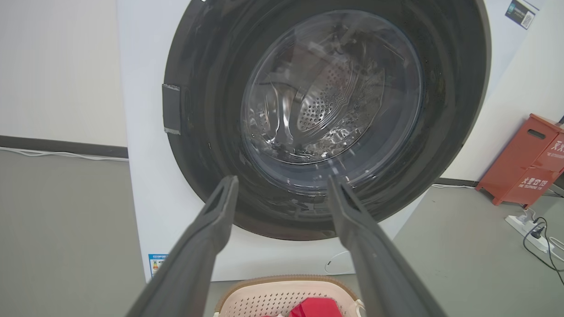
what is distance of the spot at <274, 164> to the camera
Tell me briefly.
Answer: I'd estimate 40.1 cm.
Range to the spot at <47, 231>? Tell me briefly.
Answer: Roughly 58.1 cm.
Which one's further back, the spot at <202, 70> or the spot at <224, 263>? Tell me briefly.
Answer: The spot at <224, 263> is deeper.
